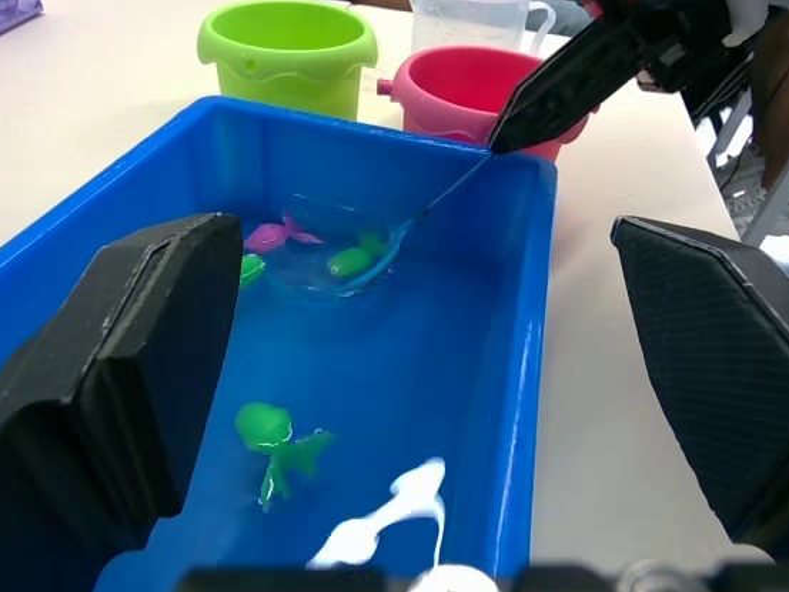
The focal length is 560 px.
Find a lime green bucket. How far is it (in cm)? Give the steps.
Location: (283, 52)
Opposite edges: (199, 35), (364, 66)
Span in pixels = √((364 − 199)² + (66 − 35)²) = 168 px
True span ≈ 10.1 cm
Depth = focal length × true span ÷ span in pixels = 560 × 10.1 ÷ 168 = 33.7 cm
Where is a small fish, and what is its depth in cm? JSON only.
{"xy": [267, 237], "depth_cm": 31.9}
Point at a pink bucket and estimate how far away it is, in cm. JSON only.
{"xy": [433, 80], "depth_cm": 35.9}
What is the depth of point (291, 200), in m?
0.320
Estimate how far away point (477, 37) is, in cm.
44.5
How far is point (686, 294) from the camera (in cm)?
7.8
